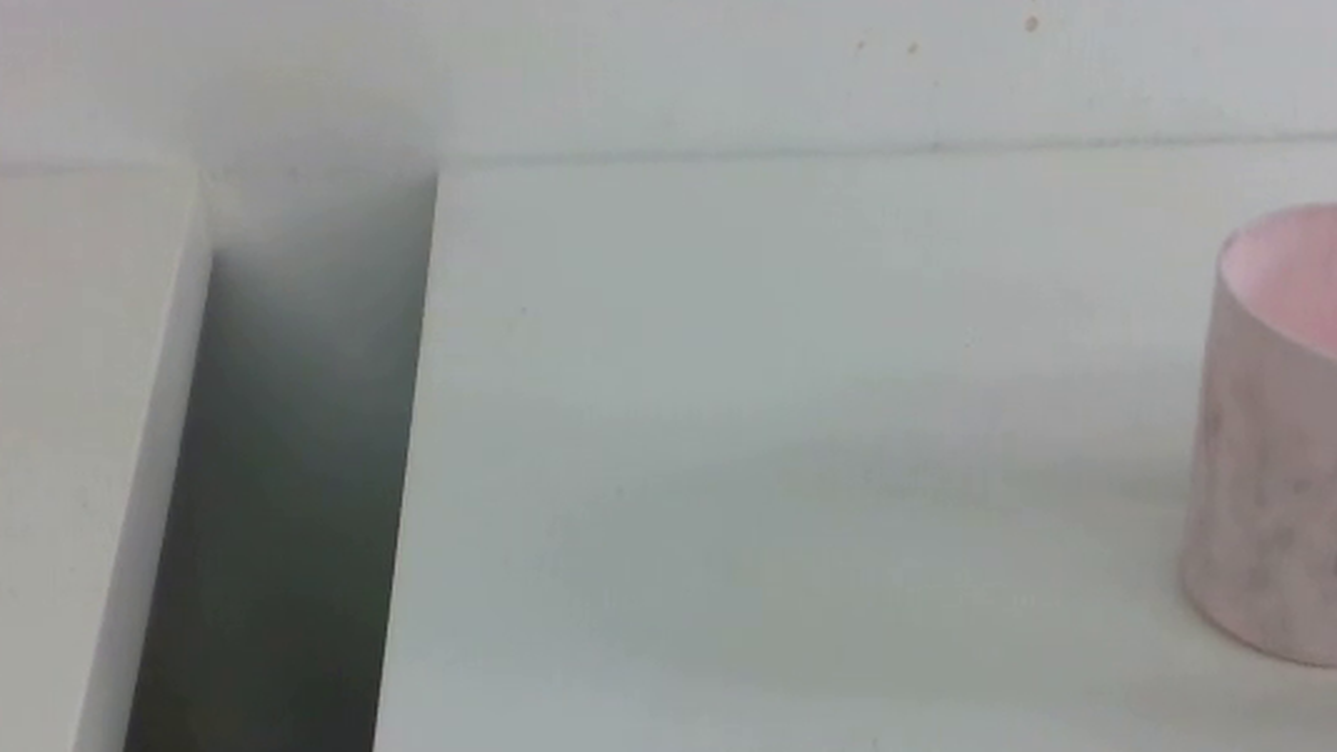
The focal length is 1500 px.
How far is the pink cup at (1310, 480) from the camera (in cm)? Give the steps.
Actual size ≈ 10.3 cm
Opposite edges: (1310, 208), (1310, 663)
Size in the image = 663 − 208 = 455 px
Distance = focal length × actual size ÷ size in the image = 1500 × 10.3 ÷ 455 = 34.0 cm
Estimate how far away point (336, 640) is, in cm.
71.9
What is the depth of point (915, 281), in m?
0.50
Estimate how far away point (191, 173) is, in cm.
57.3
